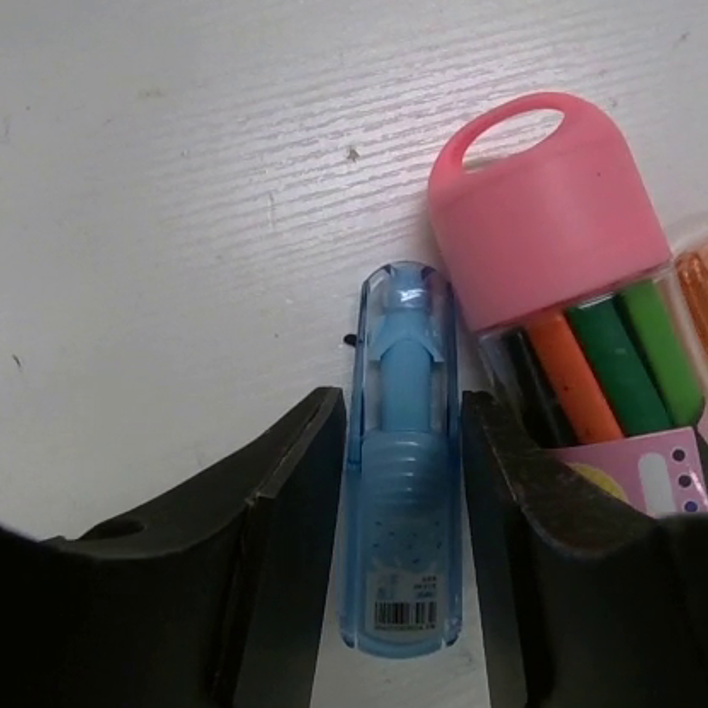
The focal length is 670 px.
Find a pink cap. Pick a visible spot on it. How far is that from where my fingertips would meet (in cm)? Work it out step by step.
Where the fingertips would meet: at (399, 403), depth ≈ 14.9 cm
Pink cap: at (545, 227), depth ≈ 11.8 cm
Ahead = object depth - fingertip depth = 11.8 - 14.9 = -3.1 cm
Right of the fingertips ≈ 2.7 cm
Down from the fingertips ≈ -3.4 cm
Distance = √(ahead² + right² + down²) = √((-3.1)² + 2.7² + (-3.4)²) = 5.3 cm
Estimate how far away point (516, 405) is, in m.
0.126
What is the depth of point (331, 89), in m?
0.153
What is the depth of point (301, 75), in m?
0.152
